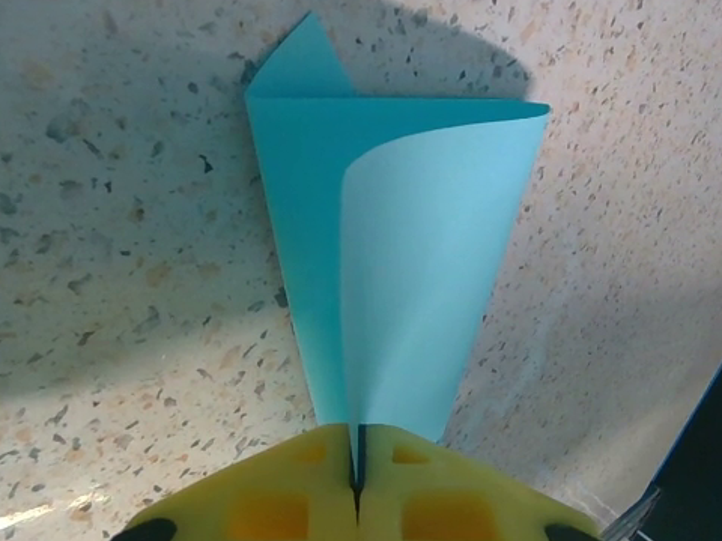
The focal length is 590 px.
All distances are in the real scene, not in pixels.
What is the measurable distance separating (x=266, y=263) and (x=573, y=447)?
0.28 m

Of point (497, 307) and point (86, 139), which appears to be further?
point (497, 307)

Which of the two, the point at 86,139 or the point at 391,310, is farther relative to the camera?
the point at 391,310

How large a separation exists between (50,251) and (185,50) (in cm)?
3.3

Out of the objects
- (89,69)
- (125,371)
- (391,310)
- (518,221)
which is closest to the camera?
(89,69)

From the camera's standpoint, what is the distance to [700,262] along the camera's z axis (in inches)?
12.98

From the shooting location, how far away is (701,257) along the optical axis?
1.064 feet

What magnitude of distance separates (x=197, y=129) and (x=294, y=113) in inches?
0.57

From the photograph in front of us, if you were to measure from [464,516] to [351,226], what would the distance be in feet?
0.17

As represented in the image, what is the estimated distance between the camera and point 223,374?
0.11 metres

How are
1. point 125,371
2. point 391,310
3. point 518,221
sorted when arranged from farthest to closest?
point 518,221 → point 391,310 → point 125,371

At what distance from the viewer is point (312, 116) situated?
0.285ft

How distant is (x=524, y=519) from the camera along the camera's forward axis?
6.5cm

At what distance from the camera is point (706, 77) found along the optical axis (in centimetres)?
20.8

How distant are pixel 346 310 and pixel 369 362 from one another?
0.02 metres

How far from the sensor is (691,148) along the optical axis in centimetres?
23.1

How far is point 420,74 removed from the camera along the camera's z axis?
11.1cm

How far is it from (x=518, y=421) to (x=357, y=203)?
17.0 centimetres

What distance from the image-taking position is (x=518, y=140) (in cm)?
13.1

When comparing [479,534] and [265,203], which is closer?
[479,534]

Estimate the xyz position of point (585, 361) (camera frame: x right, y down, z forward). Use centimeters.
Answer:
(10.2, 4.1, 26.9)

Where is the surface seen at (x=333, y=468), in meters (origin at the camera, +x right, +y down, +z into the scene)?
(-0.004, 0.025, 0.075)

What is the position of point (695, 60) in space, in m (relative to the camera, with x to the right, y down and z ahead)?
(0.113, -0.071, 0.195)
